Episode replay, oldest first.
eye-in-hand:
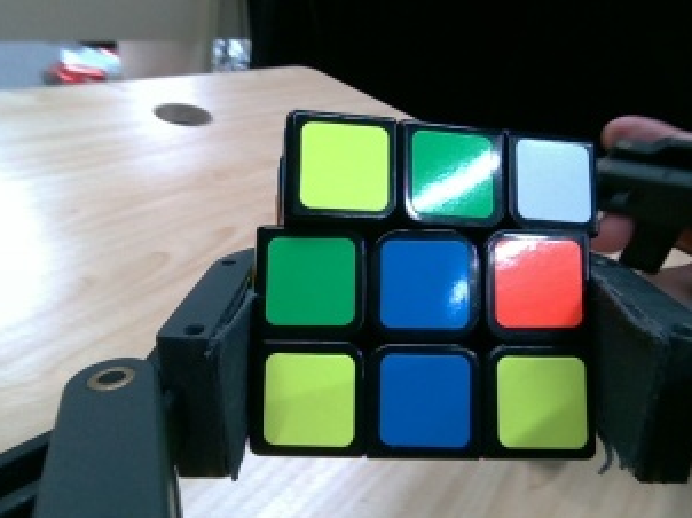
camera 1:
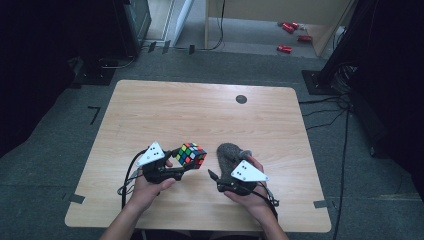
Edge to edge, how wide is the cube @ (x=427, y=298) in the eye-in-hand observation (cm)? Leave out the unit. 6.0
